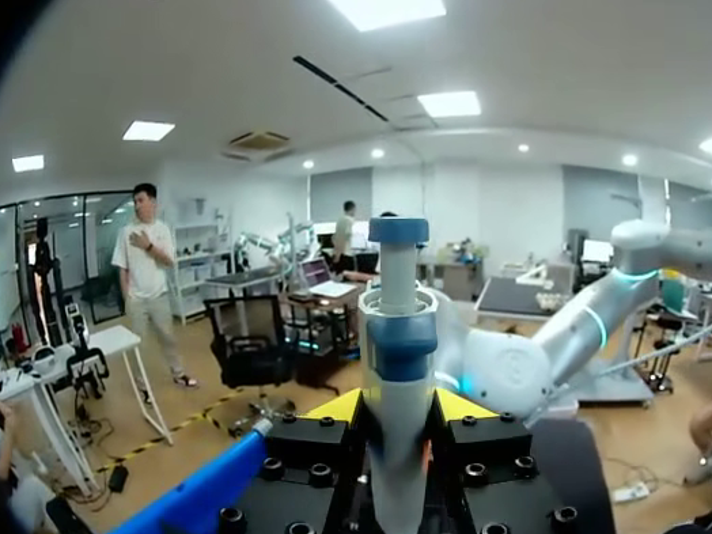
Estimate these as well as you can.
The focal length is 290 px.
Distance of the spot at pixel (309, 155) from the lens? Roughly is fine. About 4.5 meters.
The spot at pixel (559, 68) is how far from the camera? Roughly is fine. About 1.5 meters.
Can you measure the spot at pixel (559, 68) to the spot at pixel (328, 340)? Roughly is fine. About 3.3 meters.
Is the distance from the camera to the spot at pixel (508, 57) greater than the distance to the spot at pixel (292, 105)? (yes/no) No.
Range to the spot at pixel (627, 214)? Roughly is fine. About 3.4 meters.
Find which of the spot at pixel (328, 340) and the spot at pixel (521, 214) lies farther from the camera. The spot at pixel (521, 214).
